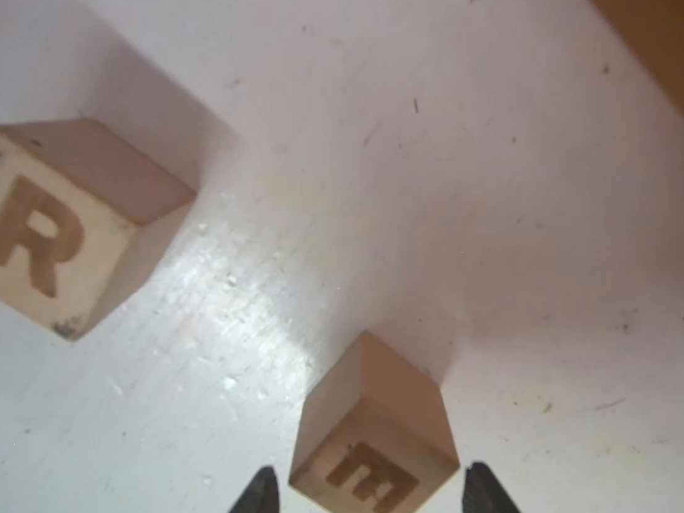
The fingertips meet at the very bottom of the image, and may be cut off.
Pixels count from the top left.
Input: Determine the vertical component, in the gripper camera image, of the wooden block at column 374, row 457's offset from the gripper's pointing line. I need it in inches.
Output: 0.2 inches up
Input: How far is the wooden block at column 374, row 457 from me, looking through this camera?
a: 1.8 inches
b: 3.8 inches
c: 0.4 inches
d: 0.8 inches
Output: b
